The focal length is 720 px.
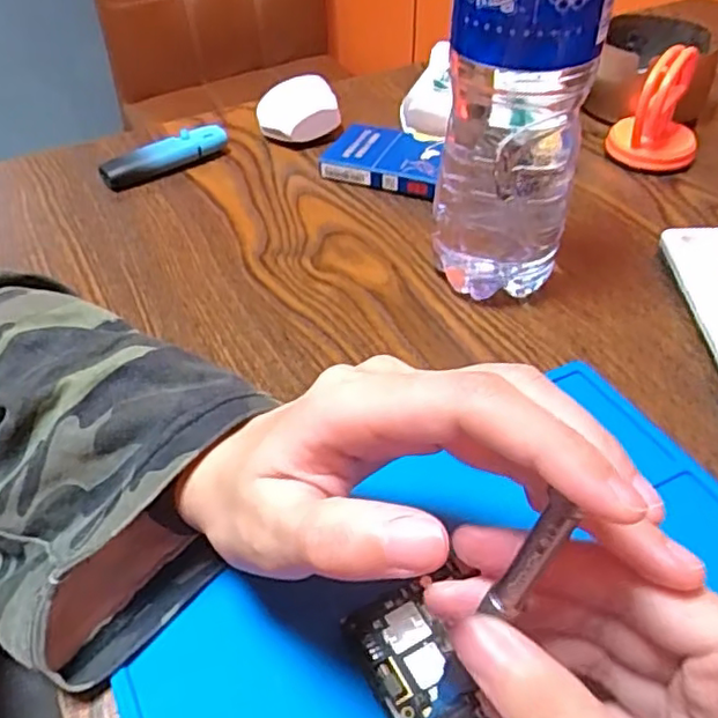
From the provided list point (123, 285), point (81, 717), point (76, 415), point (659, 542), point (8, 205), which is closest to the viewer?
point (659, 542)

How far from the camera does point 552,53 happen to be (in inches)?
10.81

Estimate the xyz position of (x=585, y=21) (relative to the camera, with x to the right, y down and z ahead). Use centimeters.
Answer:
(8.5, -12.7, 26.9)

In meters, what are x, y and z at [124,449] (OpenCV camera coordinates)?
(-0.079, 0.030, 0.241)

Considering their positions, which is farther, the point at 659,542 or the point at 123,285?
the point at 123,285

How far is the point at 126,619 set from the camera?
24.3cm

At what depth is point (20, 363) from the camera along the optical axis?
0.267 m

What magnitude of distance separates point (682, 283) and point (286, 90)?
286 millimetres

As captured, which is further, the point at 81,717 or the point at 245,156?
the point at 245,156

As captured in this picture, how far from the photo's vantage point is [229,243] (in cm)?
40.8

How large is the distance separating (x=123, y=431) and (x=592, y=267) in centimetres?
26.3

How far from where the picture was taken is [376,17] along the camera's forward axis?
1488 mm

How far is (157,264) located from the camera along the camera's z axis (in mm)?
394

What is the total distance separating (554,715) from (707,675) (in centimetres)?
3.7

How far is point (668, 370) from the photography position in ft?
1.088

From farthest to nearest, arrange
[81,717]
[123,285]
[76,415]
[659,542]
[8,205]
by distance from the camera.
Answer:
[8,205]
[123,285]
[76,415]
[81,717]
[659,542]

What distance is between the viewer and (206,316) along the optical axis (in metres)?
0.363

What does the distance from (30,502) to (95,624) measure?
0.160 ft

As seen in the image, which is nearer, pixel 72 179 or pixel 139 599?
pixel 139 599

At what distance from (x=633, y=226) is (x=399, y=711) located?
0.306 metres

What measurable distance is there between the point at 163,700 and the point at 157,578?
4.0 centimetres

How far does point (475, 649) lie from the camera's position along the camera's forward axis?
0.173 m

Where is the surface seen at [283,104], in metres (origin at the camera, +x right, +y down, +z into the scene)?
(-0.051, -0.172, 0.485)
